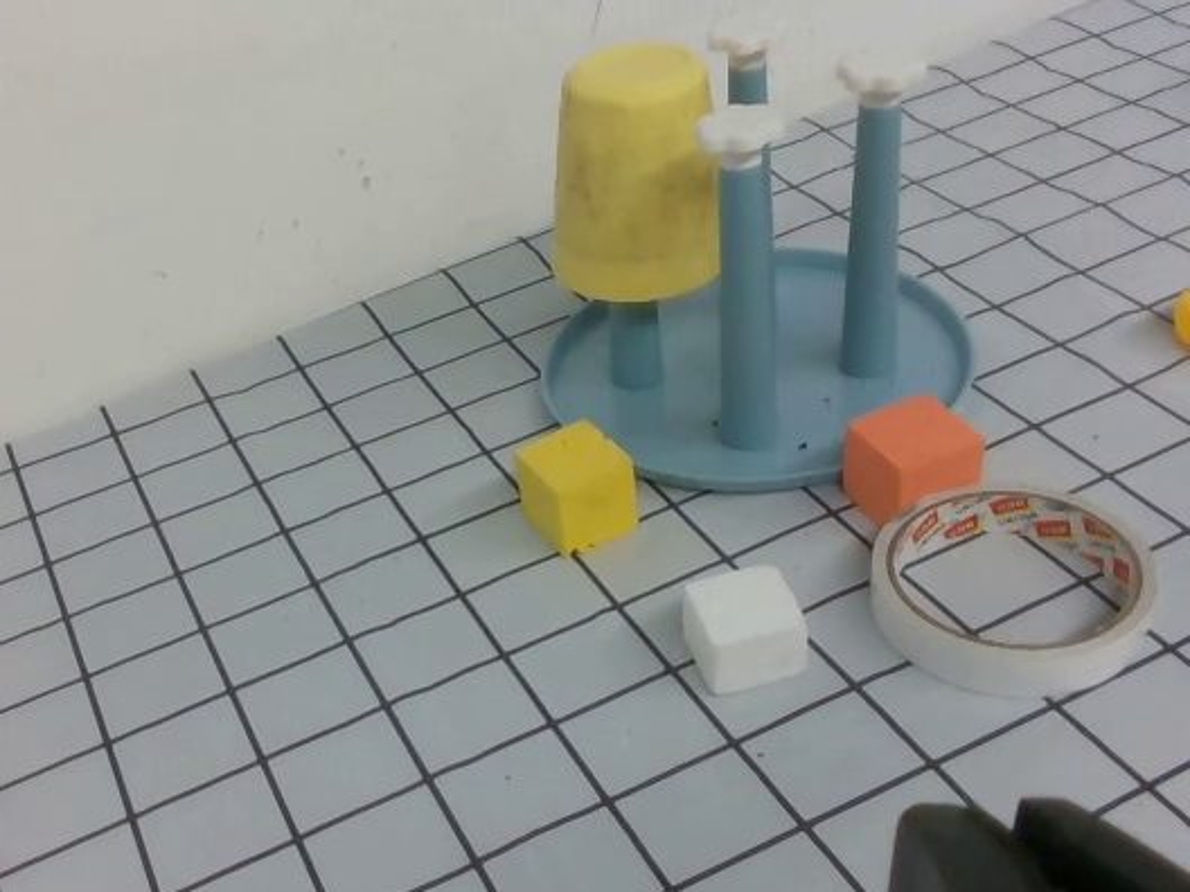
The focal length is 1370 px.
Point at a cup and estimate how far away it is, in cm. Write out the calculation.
Position in the image: (638, 170)
Endpoints: (636, 43), (636, 302)
Apparent span = 302 - 43 = 259 px
Real span ≈ 10.1 cm
Depth = focal length * real span / apparent span = 1370 * 10.1 / 259 = 53.4 cm
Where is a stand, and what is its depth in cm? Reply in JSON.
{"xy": [920, 339], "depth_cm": 62.0}
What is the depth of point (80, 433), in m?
0.674
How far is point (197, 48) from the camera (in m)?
0.622
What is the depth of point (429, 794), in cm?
46.5
